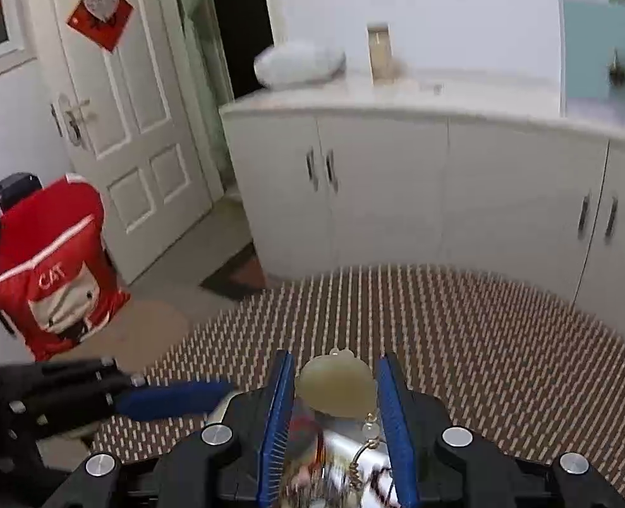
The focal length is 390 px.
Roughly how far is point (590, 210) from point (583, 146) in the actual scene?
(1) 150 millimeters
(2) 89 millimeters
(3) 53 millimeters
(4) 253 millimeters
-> 1
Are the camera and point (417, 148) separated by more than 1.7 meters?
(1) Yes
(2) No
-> 2
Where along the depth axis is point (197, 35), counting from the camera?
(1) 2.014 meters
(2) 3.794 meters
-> 1
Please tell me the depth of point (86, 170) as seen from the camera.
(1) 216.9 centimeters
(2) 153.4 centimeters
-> 2
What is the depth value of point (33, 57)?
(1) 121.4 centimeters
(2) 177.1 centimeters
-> 1
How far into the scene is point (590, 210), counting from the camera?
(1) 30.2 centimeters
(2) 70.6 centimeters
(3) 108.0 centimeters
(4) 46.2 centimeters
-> 2
